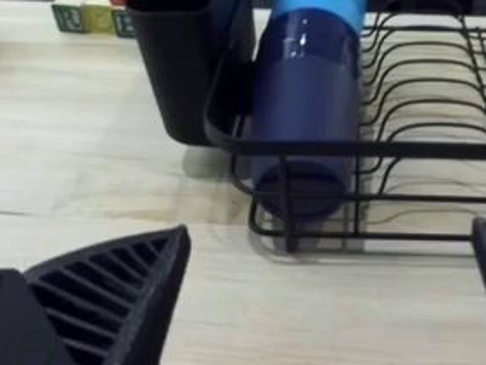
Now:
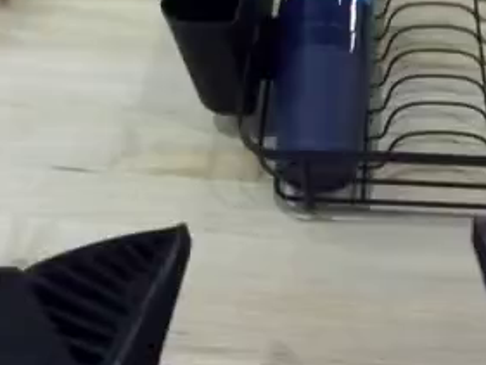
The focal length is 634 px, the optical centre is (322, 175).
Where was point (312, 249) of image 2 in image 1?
[293, 294]
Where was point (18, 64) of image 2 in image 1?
out of view
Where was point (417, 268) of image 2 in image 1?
[427, 313]
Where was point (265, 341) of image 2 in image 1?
out of view
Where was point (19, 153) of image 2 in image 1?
out of view
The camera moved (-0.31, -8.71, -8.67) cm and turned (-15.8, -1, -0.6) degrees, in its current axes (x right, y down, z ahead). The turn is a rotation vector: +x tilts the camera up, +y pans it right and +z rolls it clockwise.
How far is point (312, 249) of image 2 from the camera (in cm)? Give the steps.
Same point in image 1: (293, 294)
Lens distortion: small
Corrected for the turn = (293, 294) rotated by (15.8, 1, 0.6) degrees = (304, 117)
Shift in y = 117 − 249 = -132 px
Pixels from centre = 117 − 175 = -58 px
Depth = (focal length × move down − pixels from centre × move ahead) / shift = (634 × (-8.71) − (-58) × (-8.67)) / (-132) = (-5522.14 − 502.86) / (-132) = -6025 / (-132) = 45.6 cm
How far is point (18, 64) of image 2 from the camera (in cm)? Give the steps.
Same point in image 1: out of view, so can't triangulate
Depth ≈ 56.1 cm
